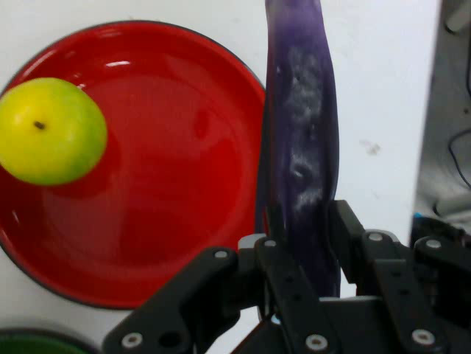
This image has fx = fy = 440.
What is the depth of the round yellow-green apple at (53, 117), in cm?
33.3
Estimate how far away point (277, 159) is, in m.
0.20
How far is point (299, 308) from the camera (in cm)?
10.6
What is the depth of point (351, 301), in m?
0.12
